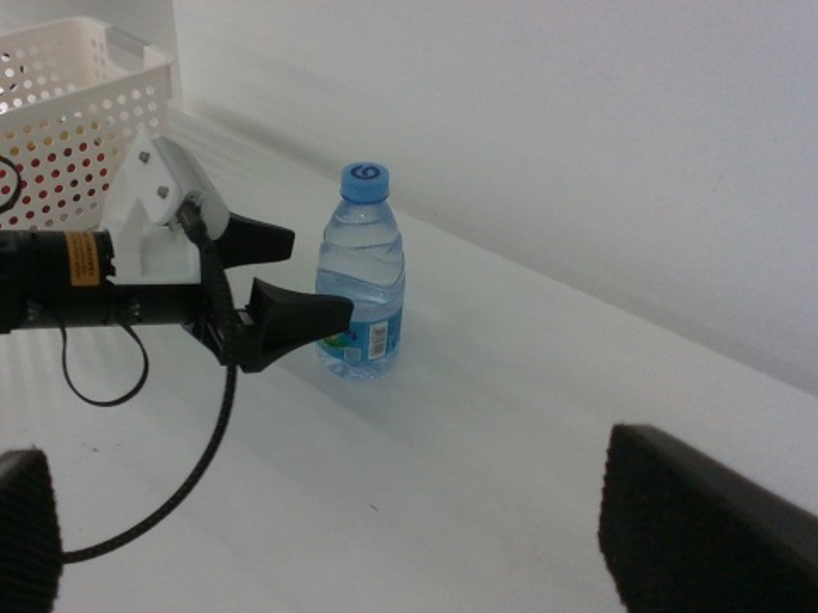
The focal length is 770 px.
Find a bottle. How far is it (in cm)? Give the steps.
Location: (362, 261)
Endpoints: (317, 270), (403, 270)
Apparent size = 403 - 317 = 86 px
Real size ~ 6.0 cm
Distance = focal length * real size / apparent size = 770 * 6.0 / 86 = 53.7 cm
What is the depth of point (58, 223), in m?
0.738
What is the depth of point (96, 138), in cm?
72.0
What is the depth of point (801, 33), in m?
0.526
